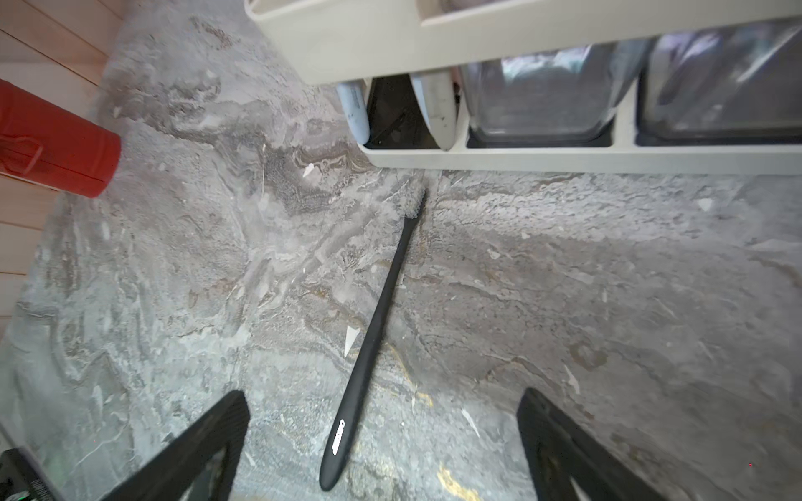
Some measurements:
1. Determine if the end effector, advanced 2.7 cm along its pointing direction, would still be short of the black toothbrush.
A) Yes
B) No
A
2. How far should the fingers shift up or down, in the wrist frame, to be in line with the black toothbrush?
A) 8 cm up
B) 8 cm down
B
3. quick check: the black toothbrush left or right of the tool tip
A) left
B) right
A
